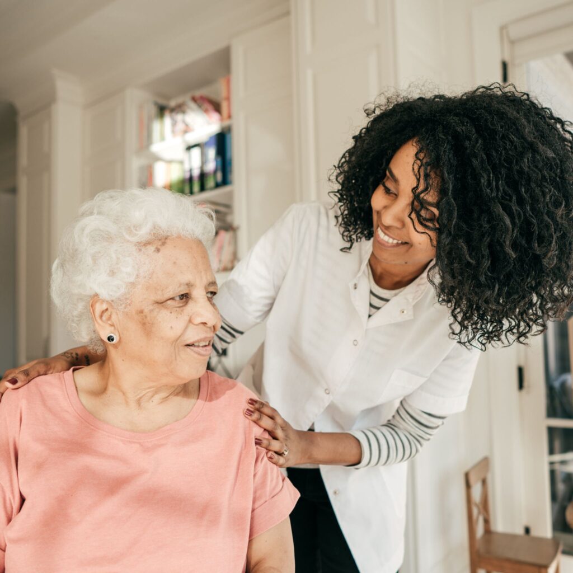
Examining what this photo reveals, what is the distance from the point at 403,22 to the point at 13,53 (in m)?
3.09

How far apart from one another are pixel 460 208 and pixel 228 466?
73 centimetres

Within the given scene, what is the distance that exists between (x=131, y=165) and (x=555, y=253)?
10.8ft

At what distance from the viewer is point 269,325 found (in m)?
1.44

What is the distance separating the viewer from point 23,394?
1.11m

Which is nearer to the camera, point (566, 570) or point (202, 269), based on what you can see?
point (202, 269)

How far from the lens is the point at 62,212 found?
4.25 m

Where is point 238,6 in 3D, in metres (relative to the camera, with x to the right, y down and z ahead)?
(-0.28, -1.65, 3.15)

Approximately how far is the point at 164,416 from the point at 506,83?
7.34 feet

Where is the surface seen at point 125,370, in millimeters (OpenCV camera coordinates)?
(-347, 181, 1150)

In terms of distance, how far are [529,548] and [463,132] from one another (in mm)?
1937

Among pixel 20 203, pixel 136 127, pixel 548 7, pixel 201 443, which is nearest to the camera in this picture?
pixel 201 443

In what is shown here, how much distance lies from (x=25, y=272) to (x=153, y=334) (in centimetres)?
401

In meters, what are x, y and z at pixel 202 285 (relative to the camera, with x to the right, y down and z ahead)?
(-0.18, 0.00, 1.14)

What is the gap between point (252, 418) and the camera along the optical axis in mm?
1173

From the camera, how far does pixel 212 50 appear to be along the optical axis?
3.33m

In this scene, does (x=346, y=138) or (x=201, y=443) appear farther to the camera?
(x=346, y=138)

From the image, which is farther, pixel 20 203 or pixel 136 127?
pixel 20 203

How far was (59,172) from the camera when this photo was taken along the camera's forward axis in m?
4.21

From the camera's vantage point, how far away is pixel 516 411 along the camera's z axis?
2.59m

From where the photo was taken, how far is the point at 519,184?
1.08 meters

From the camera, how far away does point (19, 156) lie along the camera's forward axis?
184 inches

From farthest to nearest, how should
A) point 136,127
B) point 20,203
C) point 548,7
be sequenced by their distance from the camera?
point 20,203, point 136,127, point 548,7
